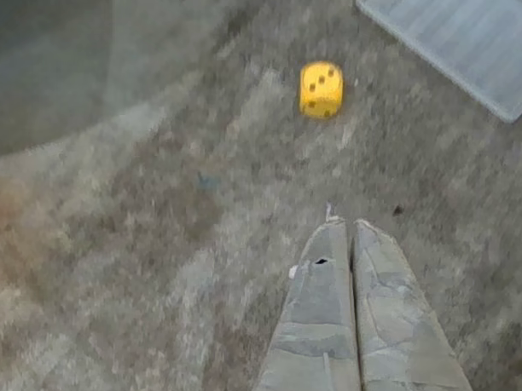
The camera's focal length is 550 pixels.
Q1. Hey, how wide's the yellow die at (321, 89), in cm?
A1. Approximately 5.3 cm.

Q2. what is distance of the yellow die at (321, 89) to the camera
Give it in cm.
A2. Roughly 64.8 cm from the viewpoint.

